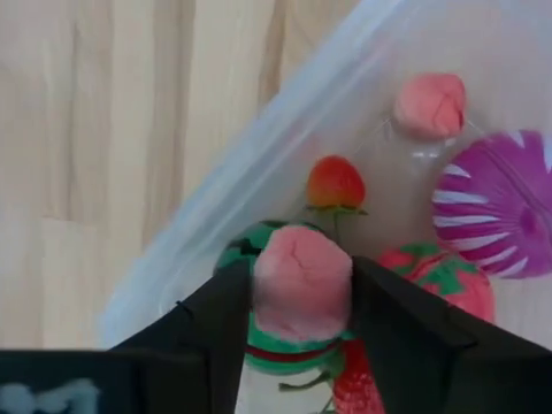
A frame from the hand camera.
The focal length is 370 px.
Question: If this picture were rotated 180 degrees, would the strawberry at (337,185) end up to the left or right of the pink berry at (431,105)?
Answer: right

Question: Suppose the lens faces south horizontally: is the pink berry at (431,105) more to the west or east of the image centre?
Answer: west

